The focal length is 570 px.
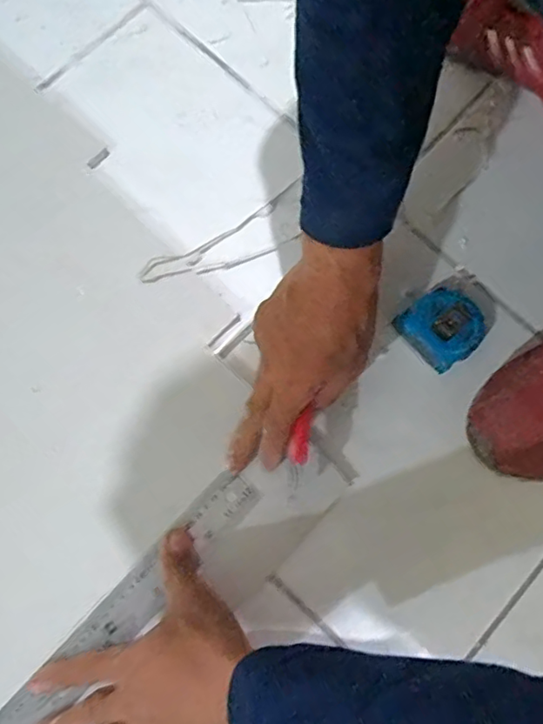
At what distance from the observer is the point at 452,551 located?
45.0 cm

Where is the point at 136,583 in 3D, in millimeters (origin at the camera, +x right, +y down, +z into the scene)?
(-102, 167, 427)

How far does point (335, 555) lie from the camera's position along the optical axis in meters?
0.443

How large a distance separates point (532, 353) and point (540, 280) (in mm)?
144

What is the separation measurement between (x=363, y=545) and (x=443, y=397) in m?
0.139

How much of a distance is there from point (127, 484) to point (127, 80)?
378mm

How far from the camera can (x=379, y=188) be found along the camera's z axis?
1.159ft

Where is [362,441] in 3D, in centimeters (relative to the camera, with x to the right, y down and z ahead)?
(7.5, 6.6, 46.9)

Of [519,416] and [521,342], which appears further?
[521,342]

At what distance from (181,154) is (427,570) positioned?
419 mm

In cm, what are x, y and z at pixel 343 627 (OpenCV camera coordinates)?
(5.5, 20.2, 43.1)

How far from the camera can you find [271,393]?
399 mm

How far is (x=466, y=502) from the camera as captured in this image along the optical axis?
0.457 m

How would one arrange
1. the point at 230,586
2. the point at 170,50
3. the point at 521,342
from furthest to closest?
the point at 170,50 → the point at 521,342 → the point at 230,586

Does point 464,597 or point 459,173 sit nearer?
point 464,597

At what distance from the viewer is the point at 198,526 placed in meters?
0.436

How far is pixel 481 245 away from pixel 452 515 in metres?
0.280

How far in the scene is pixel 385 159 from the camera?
0.345 meters

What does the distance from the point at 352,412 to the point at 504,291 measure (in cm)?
23.0

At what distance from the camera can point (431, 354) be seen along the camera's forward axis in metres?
0.464

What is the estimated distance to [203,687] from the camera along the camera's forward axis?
32.2 centimetres

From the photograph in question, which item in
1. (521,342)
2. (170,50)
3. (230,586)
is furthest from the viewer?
(170,50)

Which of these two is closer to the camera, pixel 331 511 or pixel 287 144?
pixel 331 511
